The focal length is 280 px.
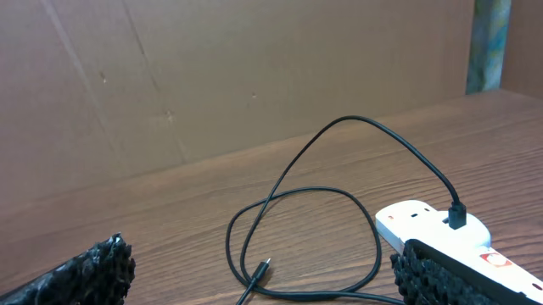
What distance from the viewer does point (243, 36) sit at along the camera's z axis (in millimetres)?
550

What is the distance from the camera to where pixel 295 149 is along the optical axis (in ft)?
1.91

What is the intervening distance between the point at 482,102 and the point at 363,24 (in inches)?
11.91

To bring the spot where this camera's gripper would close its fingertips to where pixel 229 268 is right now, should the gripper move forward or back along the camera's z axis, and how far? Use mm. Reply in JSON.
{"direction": "forward", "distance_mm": 241}

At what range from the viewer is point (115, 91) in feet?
1.89

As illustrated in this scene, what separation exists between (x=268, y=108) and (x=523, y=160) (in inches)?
17.33

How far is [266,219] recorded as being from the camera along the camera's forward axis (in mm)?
403

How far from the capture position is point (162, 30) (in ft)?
1.76

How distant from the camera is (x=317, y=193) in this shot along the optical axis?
0.43 metres

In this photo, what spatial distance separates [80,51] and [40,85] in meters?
0.12

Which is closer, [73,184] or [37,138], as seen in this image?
[37,138]

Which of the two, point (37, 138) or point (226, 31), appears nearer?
point (226, 31)

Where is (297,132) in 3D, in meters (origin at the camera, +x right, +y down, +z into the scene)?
(0.066, -0.043, 0.640)

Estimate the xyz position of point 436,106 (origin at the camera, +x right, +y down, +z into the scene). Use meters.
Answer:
(0.376, -0.100, 0.613)

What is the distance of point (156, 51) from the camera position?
550mm

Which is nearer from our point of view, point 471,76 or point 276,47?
point 276,47

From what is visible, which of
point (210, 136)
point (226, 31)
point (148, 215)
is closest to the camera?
point (148, 215)

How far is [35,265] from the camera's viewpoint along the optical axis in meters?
0.43

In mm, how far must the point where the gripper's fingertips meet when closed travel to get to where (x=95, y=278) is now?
51

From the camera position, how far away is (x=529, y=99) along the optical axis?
0.54 metres

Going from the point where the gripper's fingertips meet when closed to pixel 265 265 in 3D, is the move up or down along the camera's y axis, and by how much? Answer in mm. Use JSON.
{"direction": "down", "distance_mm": 93}

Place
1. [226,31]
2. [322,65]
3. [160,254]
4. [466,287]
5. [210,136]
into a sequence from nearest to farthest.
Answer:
1. [466,287]
2. [160,254]
3. [226,31]
4. [322,65]
5. [210,136]

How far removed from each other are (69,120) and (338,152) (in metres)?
0.57

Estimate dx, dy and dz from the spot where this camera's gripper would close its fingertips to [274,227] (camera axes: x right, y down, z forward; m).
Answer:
(0.008, 0.072, 0.289)

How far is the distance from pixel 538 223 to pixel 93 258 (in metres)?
0.40

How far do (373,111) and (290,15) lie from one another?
0.28 meters

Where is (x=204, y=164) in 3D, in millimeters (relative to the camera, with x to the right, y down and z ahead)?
(-144, 31, 622)
